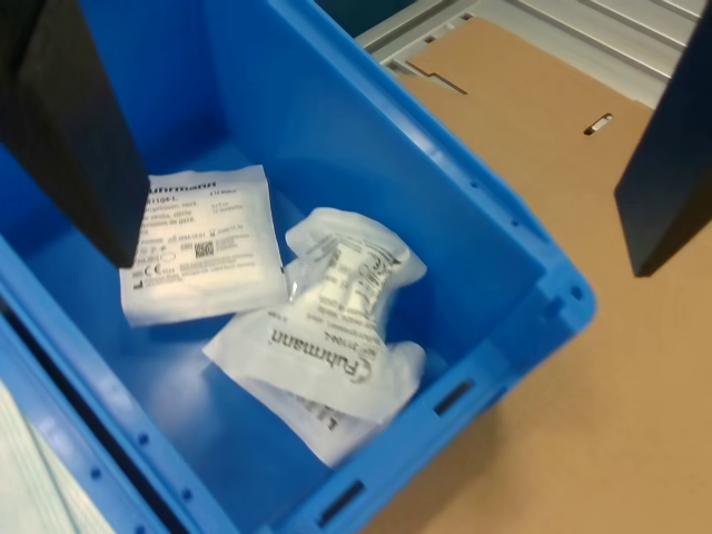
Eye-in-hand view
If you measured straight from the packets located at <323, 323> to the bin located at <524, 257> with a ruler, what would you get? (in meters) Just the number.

0.097

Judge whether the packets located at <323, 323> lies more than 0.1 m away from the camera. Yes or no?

yes

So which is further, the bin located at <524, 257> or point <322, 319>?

point <322, 319>

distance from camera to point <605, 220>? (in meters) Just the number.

0.399

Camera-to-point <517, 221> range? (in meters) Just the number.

0.241

